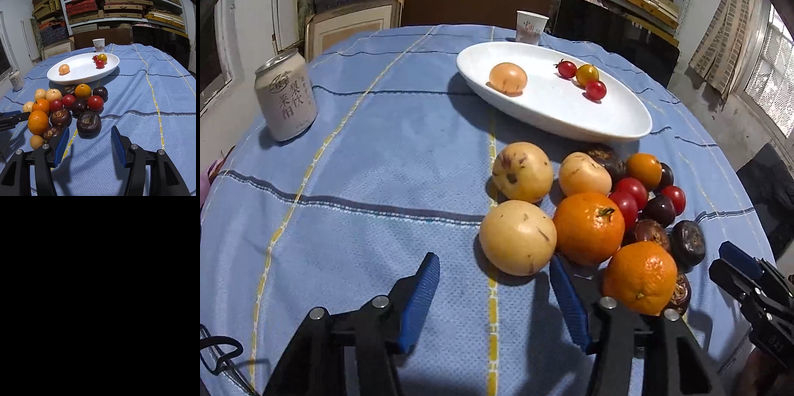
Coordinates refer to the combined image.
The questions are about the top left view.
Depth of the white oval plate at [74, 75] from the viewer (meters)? Looks like 0.307 meters.
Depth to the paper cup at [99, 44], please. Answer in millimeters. Depth: 493 millimeters.
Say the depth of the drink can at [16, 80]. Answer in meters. 0.309 meters, roughly.
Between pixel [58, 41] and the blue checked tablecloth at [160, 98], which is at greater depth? That's pixel [58, 41].
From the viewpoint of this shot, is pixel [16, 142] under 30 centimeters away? yes
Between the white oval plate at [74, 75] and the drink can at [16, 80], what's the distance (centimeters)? ~28.2 centimeters
